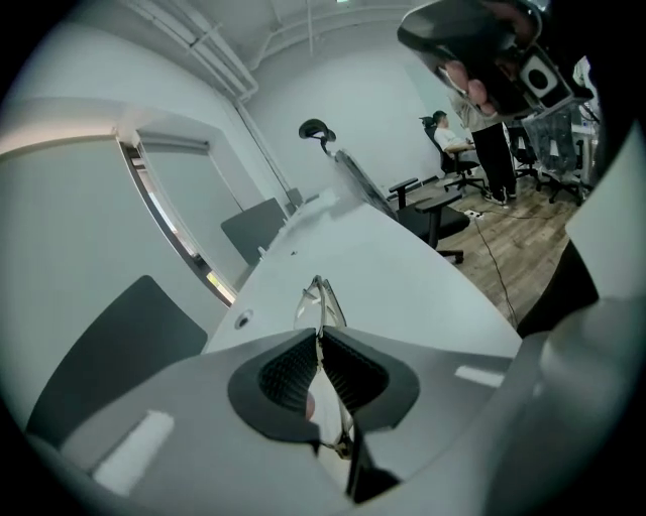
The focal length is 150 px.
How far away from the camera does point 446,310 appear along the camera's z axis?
0.518 ft

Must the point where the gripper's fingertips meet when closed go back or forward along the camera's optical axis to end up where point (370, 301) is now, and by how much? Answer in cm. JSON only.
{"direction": "forward", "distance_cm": 12.8}

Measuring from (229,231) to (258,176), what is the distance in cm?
104.5

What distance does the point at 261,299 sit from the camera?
0.42m

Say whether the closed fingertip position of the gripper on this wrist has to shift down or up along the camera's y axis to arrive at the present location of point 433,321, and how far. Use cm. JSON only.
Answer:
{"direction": "down", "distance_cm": 3.2}

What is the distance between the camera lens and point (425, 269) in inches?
9.02

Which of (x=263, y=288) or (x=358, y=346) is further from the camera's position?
(x=263, y=288)

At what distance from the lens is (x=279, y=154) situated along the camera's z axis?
2167mm

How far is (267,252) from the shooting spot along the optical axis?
0.82 meters

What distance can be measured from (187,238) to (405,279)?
3.075ft

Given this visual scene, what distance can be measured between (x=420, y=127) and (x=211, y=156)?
3.17 m

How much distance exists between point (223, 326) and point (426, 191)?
3024 millimetres

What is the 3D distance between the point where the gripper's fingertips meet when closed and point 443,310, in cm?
16.3

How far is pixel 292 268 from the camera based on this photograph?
1.614ft

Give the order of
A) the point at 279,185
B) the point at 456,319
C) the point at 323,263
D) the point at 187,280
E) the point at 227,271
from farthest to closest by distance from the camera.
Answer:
the point at 279,185, the point at 227,271, the point at 187,280, the point at 323,263, the point at 456,319

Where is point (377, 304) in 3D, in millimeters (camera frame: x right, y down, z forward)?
(90, 80, 228)

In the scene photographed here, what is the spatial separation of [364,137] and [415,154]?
968 millimetres

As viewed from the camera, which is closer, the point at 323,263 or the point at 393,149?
the point at 323,263

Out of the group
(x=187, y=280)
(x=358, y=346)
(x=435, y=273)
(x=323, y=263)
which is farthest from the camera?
(x=187, y=280)

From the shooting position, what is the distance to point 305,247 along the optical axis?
596mm

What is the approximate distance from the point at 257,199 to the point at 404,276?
4.445 ft

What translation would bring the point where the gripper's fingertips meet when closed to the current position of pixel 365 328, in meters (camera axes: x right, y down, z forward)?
(0.058, 0.054, 0.094)

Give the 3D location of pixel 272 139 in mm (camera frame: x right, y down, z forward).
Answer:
(-777, -1865, 2050)

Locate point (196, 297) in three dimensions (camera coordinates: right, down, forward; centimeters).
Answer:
(-51.8, 18.1, 52.1)

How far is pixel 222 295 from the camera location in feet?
2.34

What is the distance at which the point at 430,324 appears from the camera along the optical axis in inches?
6.23

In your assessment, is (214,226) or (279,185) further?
(279,185)
